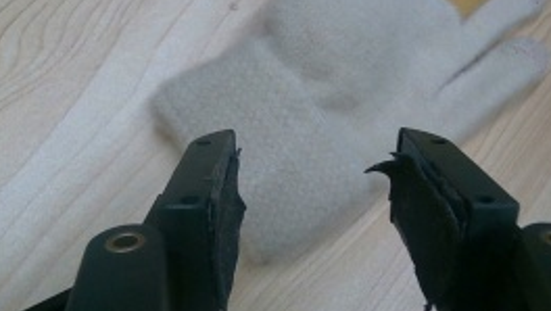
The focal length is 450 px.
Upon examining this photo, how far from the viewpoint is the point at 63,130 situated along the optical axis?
0.169 metres

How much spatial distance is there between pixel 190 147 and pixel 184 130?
6.8cm

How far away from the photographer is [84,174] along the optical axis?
0.541ft

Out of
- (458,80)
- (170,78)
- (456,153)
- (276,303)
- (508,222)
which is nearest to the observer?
(508,222)

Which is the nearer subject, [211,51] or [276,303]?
[276,303]

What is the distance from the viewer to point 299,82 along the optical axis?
0.607 feet

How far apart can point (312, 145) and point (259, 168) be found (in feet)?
0.080

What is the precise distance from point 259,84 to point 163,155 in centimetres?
4.7

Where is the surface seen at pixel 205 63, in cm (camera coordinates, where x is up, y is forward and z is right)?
(3.6, 18.2, -2.8)

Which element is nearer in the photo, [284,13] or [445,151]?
[445,151]

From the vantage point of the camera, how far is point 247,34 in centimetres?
19.7

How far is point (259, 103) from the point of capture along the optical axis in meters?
0.180

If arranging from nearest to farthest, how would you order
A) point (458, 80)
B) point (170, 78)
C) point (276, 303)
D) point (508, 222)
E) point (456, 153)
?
point (508, 222) → point (456, 153) → point (276, 303) → point (170, 78) → point (458, 80)

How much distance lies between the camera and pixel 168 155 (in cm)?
17.2

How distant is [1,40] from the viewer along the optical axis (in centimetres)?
17.8

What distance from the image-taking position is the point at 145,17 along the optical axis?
191mm

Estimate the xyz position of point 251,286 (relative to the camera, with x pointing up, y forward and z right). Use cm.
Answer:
(-4.7, 16.0, -0.8)

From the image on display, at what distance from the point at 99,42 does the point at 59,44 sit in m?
0.015

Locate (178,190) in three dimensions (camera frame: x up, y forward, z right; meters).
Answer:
(-0.007, 0.083, -0.018)

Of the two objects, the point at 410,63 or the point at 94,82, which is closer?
the point at 94,82

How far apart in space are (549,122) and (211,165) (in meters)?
0.179

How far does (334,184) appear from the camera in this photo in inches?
6.92

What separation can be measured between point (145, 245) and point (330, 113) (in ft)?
0.408
